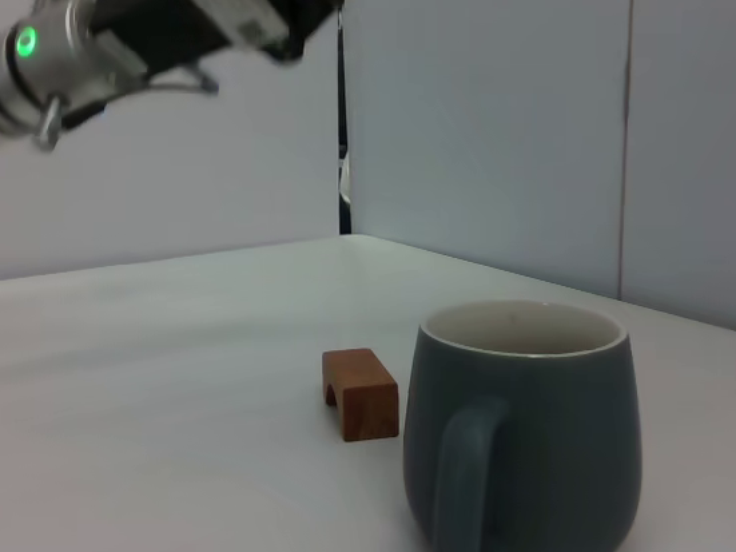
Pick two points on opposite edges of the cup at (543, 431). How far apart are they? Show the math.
Physical size ≈ 8.6 cm
Edge pixels: (404, 431), (640, 431)
Size in pixels = 640 − 404 = 236 px
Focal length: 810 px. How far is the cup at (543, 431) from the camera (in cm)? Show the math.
Depth = focal length × physical size ÷ size in pixels = 810 × 8.6 ÷ 236 = 29.5 cm
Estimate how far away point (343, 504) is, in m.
0.357
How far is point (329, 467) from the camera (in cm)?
39.2
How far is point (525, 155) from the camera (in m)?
0.759
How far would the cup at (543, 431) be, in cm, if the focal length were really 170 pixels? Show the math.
Depth = focal length × physical size ÷ size in pixels = 170 × 8.6 ÷ 236 = 6.2 cm
